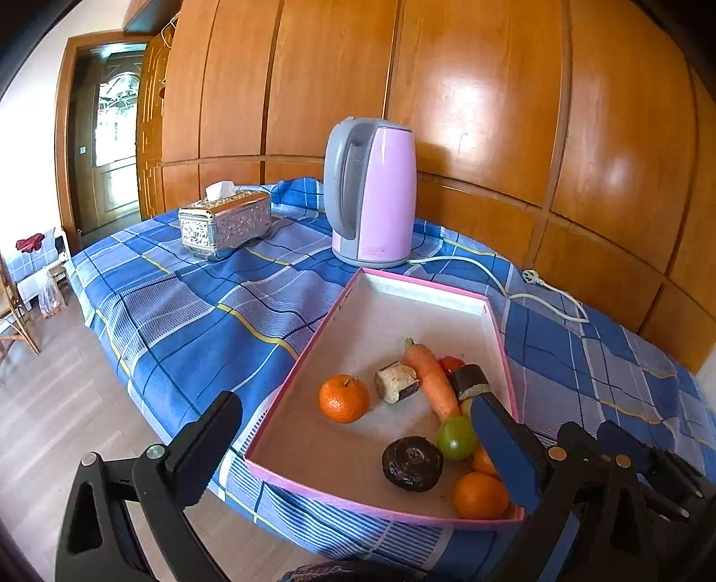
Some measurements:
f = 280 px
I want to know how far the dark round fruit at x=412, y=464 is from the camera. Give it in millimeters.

161 mm

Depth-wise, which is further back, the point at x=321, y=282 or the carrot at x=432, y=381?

the point at x=321, y=282

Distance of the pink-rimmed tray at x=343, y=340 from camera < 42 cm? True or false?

true

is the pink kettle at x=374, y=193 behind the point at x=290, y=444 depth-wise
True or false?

true

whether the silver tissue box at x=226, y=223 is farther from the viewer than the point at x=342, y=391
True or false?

true

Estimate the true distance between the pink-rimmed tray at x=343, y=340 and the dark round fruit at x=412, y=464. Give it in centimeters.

16 cm

